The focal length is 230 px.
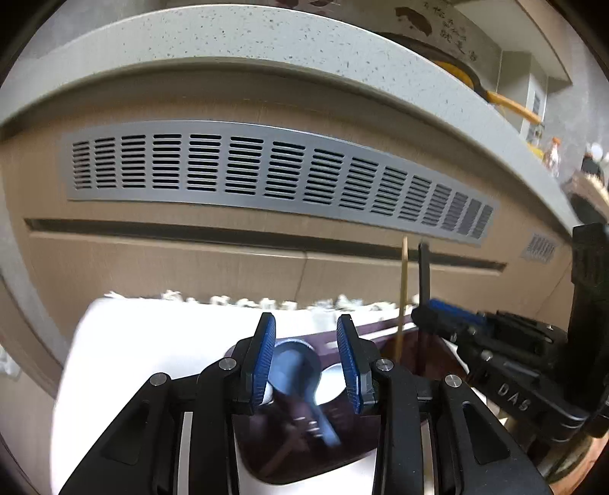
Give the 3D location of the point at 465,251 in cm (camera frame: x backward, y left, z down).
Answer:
(-31.2, -25.5, -0.9)

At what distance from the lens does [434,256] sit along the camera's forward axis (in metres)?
0.311

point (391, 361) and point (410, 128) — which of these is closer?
point (391, 361)

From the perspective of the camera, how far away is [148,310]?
246 millimetres

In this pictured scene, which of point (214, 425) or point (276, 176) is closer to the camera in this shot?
point (214, 425)

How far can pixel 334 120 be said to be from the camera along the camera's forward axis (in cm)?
18.3

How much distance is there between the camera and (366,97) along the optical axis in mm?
172

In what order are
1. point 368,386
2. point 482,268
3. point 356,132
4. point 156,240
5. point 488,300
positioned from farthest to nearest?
point 488,300 → point 482,268 → point 156,240 → point 356,132 → point 368,386

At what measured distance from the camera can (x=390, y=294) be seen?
0.332 m

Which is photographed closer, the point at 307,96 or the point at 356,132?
the point at 307,96

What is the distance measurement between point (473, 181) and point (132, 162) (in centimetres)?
39.5

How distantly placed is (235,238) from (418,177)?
0.699ft

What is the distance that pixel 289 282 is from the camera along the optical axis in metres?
0.286

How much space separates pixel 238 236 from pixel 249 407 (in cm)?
20.0

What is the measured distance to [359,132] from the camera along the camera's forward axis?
0.192m

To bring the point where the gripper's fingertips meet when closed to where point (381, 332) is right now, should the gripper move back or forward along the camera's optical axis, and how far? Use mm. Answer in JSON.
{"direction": "forward", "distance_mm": 49}

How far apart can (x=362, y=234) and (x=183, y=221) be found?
7.71 inches

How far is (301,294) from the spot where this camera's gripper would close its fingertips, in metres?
0.170

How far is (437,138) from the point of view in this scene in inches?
7.95

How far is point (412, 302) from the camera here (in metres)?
0.347

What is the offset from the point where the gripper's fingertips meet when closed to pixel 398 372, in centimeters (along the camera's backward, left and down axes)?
(6.0, -3.3, 0.5)

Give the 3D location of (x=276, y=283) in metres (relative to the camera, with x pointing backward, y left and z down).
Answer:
(-0.282, 0.036, 0.031)

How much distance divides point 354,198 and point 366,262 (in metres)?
0.093

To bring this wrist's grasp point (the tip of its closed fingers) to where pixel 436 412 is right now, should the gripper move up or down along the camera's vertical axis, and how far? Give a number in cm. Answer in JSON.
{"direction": "down", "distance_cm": 1.8}

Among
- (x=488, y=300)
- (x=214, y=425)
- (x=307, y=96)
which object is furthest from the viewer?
(x=488, y=300)

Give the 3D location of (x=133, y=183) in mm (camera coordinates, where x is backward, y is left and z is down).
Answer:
(-177, 171, -73)

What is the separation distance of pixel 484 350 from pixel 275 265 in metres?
0.224
